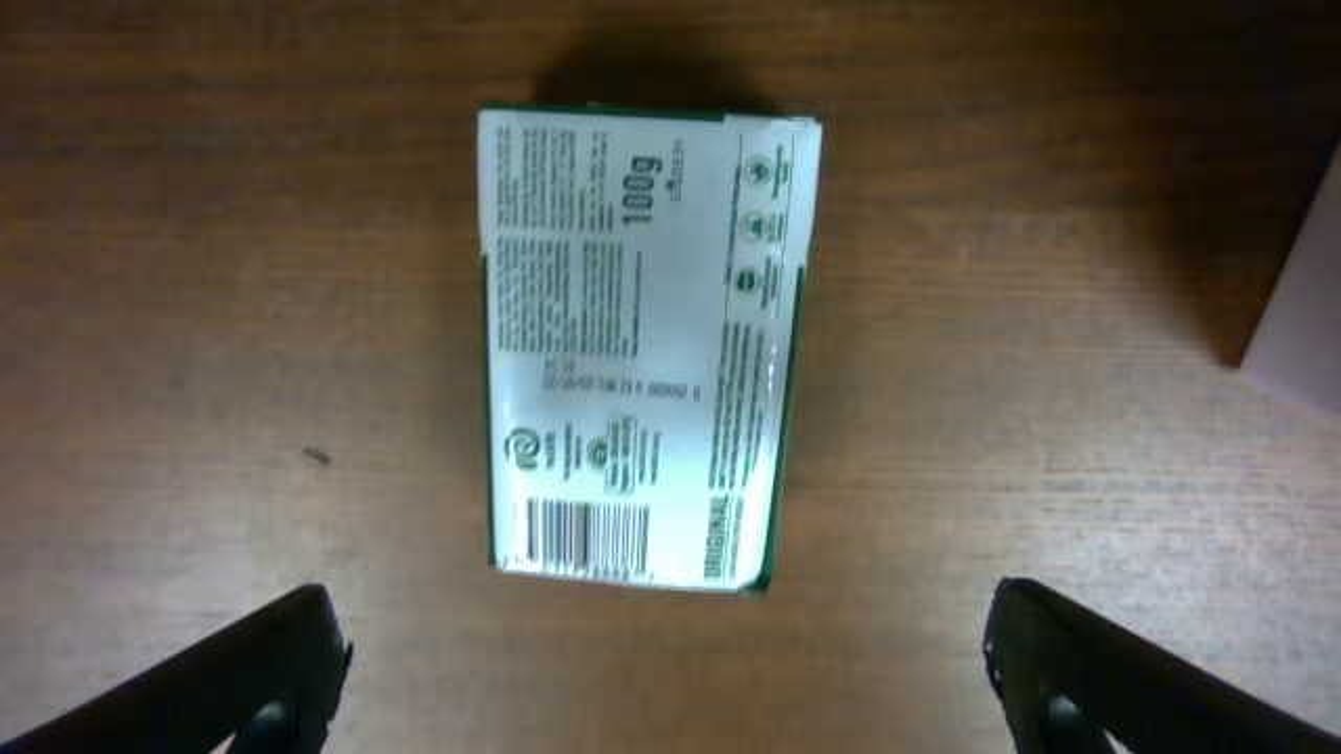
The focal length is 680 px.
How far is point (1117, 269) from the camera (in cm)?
14.0
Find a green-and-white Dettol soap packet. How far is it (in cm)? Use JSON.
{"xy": [650, 206], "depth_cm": 11.2}
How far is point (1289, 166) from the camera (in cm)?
13.3
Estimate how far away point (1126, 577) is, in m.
0.161
